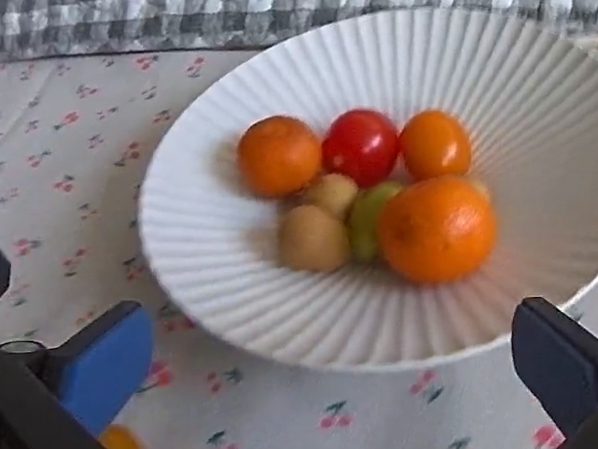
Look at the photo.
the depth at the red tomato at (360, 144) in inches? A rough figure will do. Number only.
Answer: 12
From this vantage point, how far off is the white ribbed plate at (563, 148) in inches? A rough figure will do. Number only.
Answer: 11
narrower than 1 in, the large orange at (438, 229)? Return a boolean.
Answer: False
